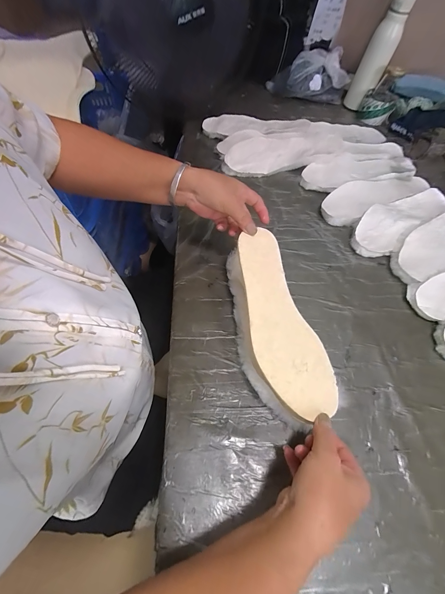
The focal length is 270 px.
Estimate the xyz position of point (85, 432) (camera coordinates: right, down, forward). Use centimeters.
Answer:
(-11.2, 11.0, 22.2)

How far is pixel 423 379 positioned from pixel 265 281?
0.866ft

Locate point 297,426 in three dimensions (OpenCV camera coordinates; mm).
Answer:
(93, 160, 345)

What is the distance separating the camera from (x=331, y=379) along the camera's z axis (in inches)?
13.62

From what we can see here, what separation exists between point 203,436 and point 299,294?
0.27 meters

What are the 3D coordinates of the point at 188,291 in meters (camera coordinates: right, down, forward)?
(-0.056, -0.009, 0.447)

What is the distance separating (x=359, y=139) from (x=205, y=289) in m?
0.60

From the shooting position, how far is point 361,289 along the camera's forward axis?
477 mm

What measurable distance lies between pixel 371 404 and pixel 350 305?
0.508ft

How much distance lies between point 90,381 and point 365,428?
33.9 cm

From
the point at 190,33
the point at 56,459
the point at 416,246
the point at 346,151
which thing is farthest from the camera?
the point at 190,33

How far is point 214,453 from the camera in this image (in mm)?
332

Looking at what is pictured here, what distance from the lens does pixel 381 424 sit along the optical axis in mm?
364

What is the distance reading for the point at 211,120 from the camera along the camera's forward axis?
713mm

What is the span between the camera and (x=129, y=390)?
27.8cm

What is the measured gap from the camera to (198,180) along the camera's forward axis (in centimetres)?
37.6

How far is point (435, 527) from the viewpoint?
0.31 metres

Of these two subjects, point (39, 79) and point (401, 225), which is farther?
point (39, 79)

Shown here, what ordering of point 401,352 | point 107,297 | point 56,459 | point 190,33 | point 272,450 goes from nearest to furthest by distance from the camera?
point 56,459
point 107,297
point 272,450
point 401,352
point 190,33

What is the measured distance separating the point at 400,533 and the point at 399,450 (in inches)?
3.28

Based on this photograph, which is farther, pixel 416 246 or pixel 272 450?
pixel 416 246

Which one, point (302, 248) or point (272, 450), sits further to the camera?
point (302, 248)

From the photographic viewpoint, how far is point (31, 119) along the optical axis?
12.03 inches
